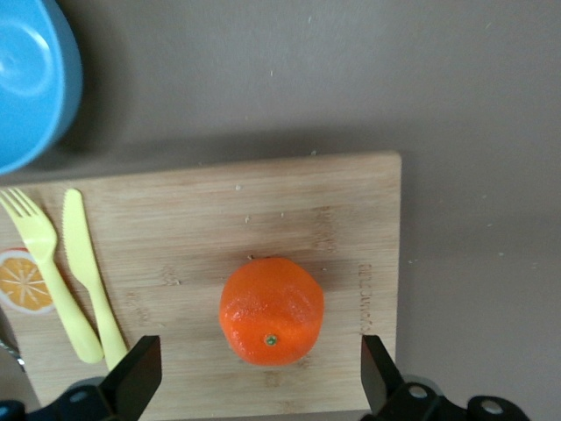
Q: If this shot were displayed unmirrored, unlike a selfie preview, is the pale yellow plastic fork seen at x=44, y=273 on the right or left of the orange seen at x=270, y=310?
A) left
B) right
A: A)
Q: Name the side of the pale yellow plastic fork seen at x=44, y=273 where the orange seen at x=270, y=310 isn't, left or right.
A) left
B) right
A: A)
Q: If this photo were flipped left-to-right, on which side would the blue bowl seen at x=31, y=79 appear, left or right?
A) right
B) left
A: A)
